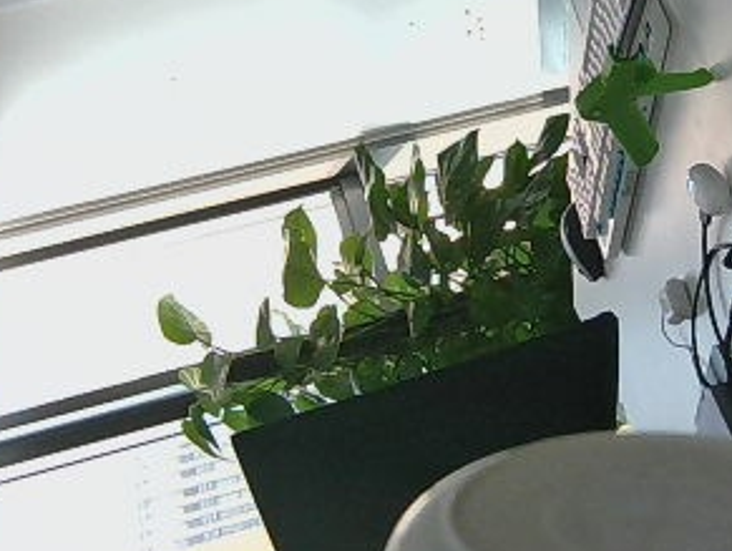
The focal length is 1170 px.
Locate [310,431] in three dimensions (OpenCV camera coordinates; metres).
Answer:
(-0.041, 0.119, 0.920)

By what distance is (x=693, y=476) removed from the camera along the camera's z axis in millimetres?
158

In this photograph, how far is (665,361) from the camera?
1293 mm

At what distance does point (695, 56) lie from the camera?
980mm

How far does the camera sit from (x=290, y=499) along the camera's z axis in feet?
3.226

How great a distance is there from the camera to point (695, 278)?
3.713 ft

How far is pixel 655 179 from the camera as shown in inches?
46.45

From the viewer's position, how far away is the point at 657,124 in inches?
44.47

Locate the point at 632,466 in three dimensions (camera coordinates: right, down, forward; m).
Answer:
(0.037, 0.027, 0.162)

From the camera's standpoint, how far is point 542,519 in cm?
14.9

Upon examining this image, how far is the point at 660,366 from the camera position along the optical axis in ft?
4.339
